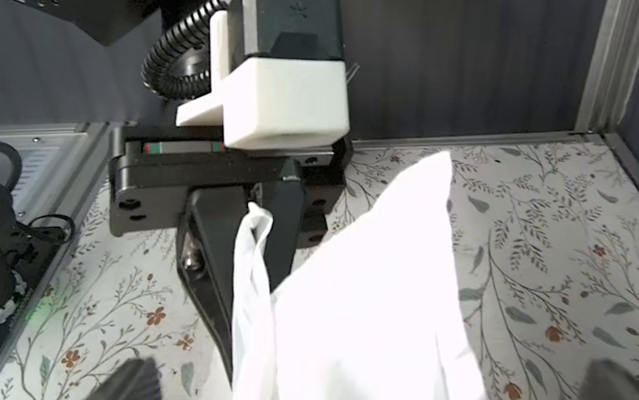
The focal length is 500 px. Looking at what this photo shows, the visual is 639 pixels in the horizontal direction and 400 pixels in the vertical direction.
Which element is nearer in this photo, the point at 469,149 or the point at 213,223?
the point at 213,223

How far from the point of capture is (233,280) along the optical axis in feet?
0.618

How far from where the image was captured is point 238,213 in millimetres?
199

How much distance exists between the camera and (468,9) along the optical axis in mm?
651

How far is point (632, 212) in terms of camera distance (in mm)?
587

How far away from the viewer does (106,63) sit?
742mm

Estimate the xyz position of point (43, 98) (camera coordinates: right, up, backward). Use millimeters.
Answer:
(-408, 147, -786)

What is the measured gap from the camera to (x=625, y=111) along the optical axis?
2.321 feet

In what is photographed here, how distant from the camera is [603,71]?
684mm

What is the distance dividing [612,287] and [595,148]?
23.1 cm

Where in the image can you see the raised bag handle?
[379, 298]

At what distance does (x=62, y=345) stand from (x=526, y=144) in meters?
0.602

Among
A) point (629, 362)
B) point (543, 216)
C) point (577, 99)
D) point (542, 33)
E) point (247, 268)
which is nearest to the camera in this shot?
point (247, 268)

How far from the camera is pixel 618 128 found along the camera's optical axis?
728 mm

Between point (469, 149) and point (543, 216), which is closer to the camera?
point (543, 216)

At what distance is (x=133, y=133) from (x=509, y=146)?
608mm

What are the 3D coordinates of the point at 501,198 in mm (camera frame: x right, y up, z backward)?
(232, 4, -622)

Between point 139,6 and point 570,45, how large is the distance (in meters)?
0.645
